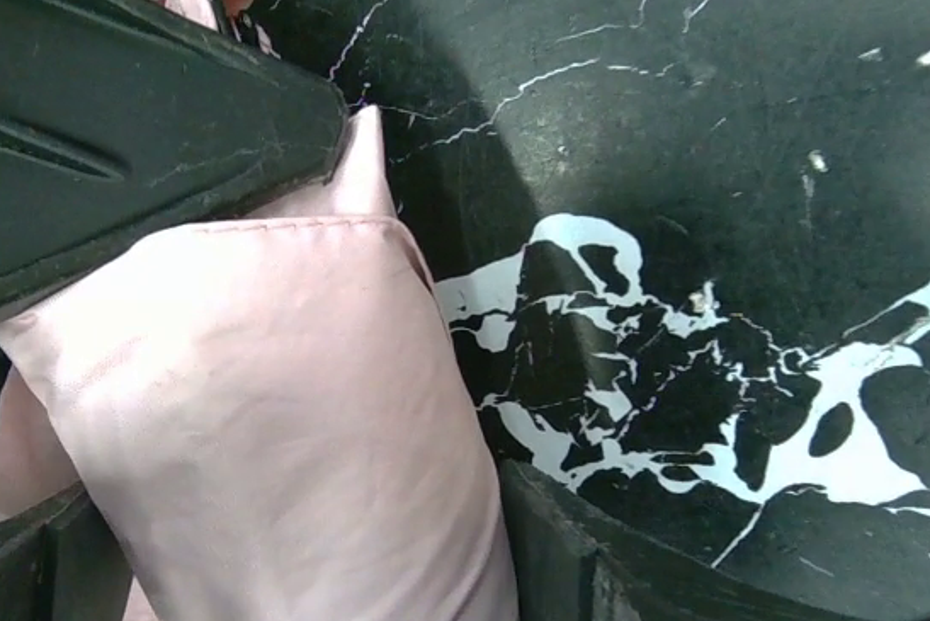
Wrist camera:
the pink fabric located at 237,388 offset left or right of the gripper: left by 0.4 inches
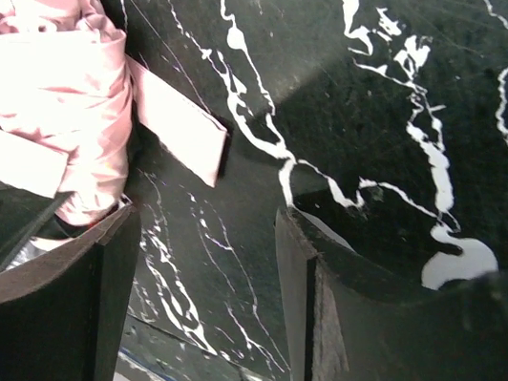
the pink fabric located at 31,59 offset left or right of the gripper: left by 2.4 inches
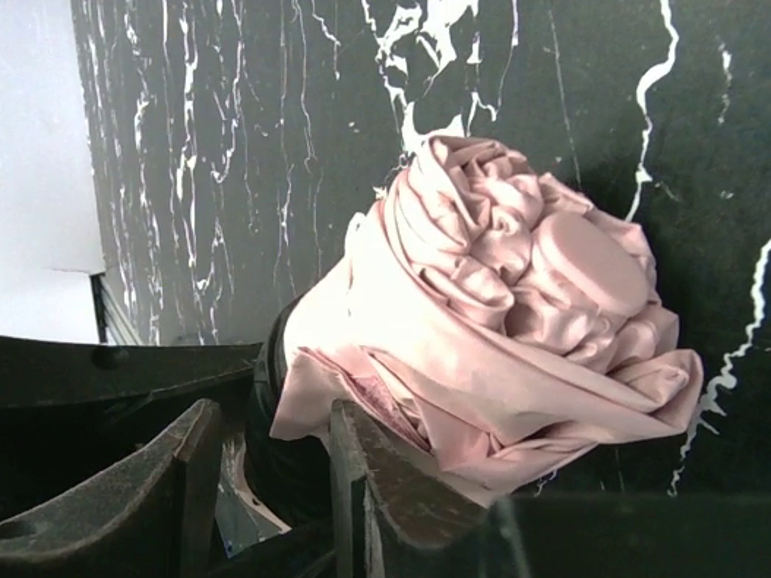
the pink fabric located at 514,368 offset left or right of the gripper: right by 1.6 inches
